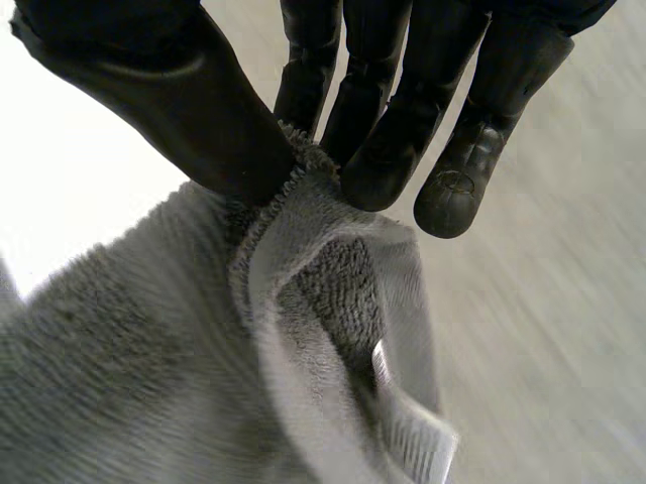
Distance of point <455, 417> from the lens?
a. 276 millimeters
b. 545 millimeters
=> b. 545 millimeters
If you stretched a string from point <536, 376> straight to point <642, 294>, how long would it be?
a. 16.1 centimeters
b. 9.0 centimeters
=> a. 16.1 centimeters
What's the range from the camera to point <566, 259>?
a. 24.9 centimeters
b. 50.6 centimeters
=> b. 50.6 centimeters
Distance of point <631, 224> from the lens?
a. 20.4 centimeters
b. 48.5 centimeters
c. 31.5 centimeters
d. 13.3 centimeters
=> b. 48.5 centimeters
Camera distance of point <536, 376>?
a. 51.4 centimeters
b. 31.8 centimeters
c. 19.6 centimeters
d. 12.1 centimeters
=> a. 51.4 centimeters
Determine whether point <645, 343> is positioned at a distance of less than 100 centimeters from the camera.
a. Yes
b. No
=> a. Yes
